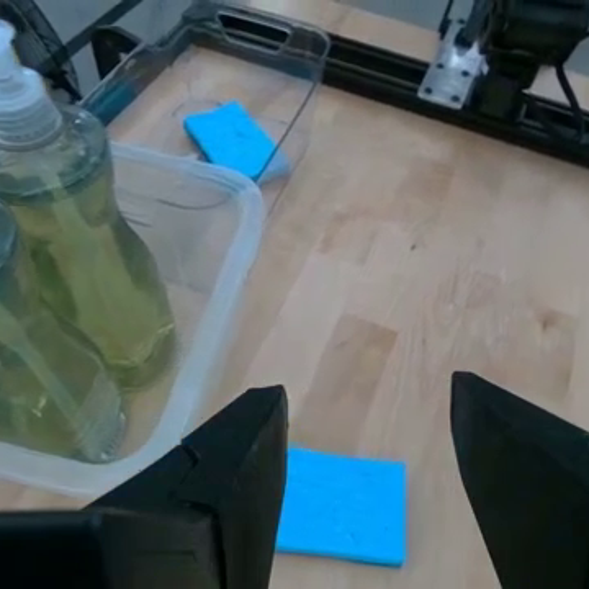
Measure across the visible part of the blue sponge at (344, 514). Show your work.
Real size ≈ 6.0 cm
Edges: (339, 557), (352, 458)
Size in the image = √((352 − 339)² + (557 − 458)²) = 100 px
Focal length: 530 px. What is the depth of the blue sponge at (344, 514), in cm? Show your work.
Distance from the camera = focal length × real size / size in the image = 530 × 6.0 / 100 = 31.8 cm
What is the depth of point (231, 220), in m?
0.323
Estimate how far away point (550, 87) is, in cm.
62.8
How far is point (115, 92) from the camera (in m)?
0.542
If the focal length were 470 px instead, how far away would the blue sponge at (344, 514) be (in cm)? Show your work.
Distance from the camera = focal length × real size / size in the image = 470 × 6.0 / 100 = 28.2 cm
